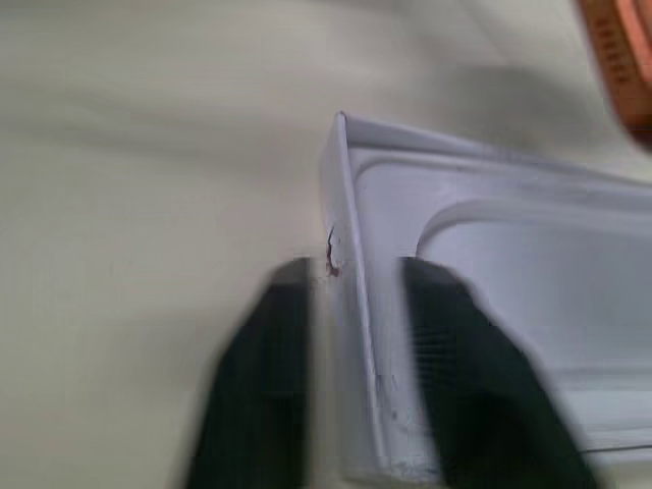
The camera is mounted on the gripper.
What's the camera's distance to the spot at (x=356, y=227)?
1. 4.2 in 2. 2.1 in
1. 4.2 in
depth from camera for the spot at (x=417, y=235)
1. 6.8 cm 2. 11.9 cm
2. 11.9 cm
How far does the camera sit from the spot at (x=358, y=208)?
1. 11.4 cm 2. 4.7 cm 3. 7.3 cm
1. 11.4 cm
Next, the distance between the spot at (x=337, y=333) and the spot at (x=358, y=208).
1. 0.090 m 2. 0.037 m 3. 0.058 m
2. 0.037 m
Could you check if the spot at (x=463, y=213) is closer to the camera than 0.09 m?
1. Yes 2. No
2. No
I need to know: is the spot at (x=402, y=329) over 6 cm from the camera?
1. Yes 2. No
1. Yes
